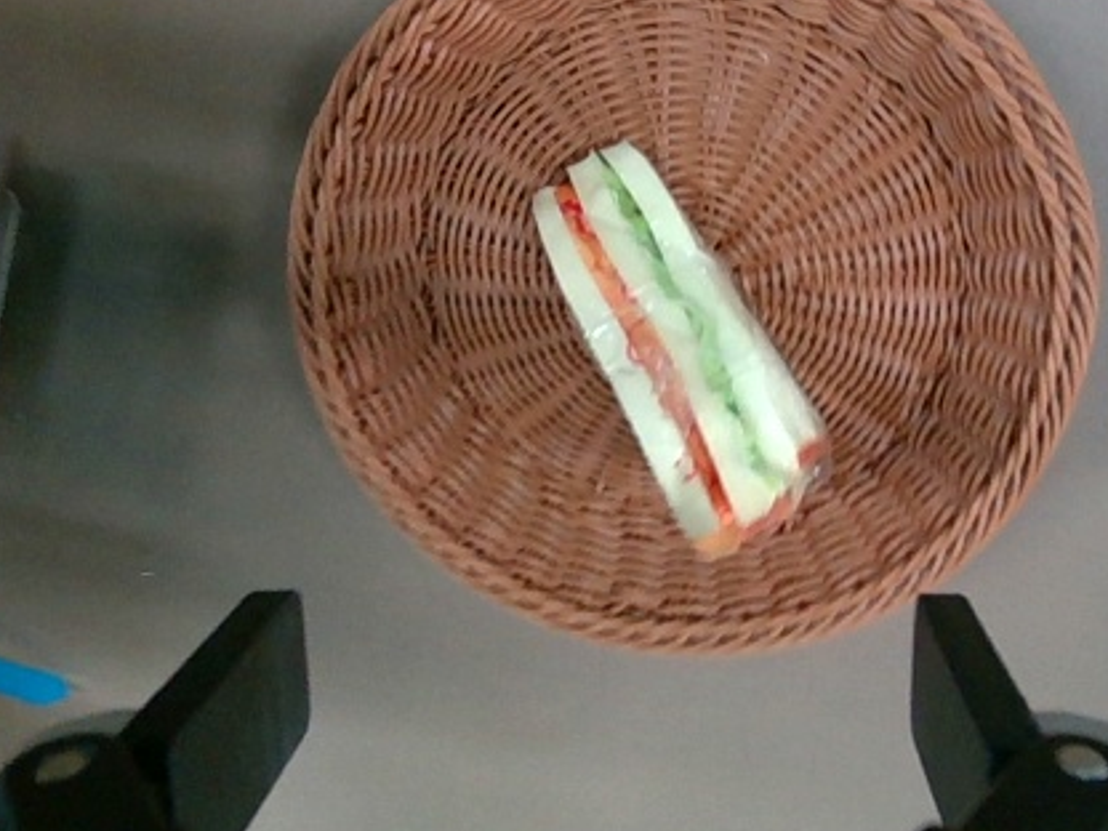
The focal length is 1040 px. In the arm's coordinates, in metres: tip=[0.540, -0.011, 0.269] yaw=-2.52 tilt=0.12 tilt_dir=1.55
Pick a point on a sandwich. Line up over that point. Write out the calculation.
Sandwich: at (675, 344)
Where the gripper would land: (695, 283)
Offset right in the picture ≈ -0.006 m
Offset up in the picture ≈ -0.017 m
Picture right, in the arm's axes = (cos(yaw), sin(yaw)) = (cos(-2.52), sin(-2.52)) = (-0.813, -0.582)
Picture up, in the arm's axes = (-sin(yaw), cos(yaw)) = (0.582, -0.813)
Move = offset right × picture right + offset up × picture up = -0.006 × (-0.813, -0.582) + (-0.017) × (0.582, -0.813) = (-0.005, 0.017) m
Target = tip + move = (0.540, -0.011) + (-0.005, 0.017) = (0.535, 0.006) m
Distance to move = √((-0.005)² + 0.017²) = 0.018 m
Lined up to begin with (within 0.02 m)? 0.018 < 0.02, so yes
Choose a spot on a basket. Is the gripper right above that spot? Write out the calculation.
Basket: at (952, 105)
Where the gripper would land: (695, 283)
Offset right in the picture ≈ 0.090 m
Offset up in the picture ≈ 0.055 m
Picture right, in the arm's axes = (cos(yaw), sin(yaw)) = (cos(-2.52), sin(-2.52)) = (-0.813, -0.582)
Picture up, in the arm's axes = (-sin(yaw), cos(yaw)) = (0.582, -0.813)
Move = offset right × picture right + offset up × picture up = 0.090 × (-0.813, -0.582) + 0.055 × (0.582, -0.813) = (-0.041, -0.097) m
Target = tip + move = (0.540, -0.011) + (-0.041, -0.097) = (0.499, -0.108) m
Distance to move = √((-0.041)² + (-0.097)²) = 0.105 m
Lined up (within 0.02 m)? 0.105 ≥ 0.02, so no
